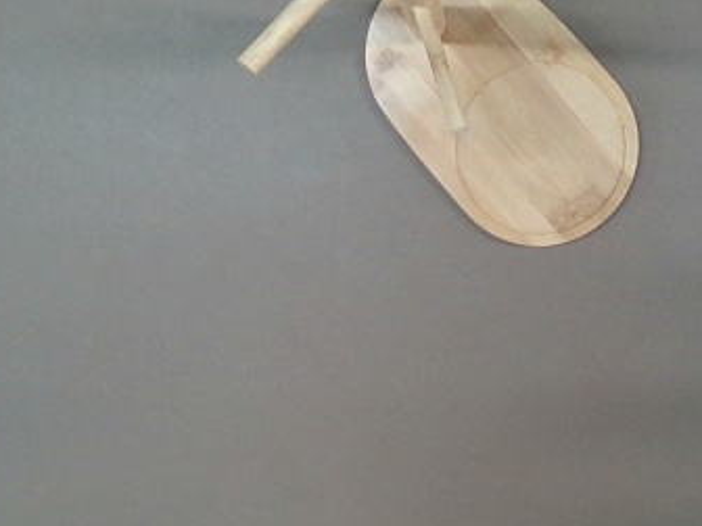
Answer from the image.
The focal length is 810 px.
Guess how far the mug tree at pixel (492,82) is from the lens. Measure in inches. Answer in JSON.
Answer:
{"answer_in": 22.5}
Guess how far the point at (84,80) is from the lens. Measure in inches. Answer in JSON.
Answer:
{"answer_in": 24.6}
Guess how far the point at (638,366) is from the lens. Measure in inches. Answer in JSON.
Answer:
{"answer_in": 22.9}
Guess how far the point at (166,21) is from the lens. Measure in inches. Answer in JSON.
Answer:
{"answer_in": 24.1}
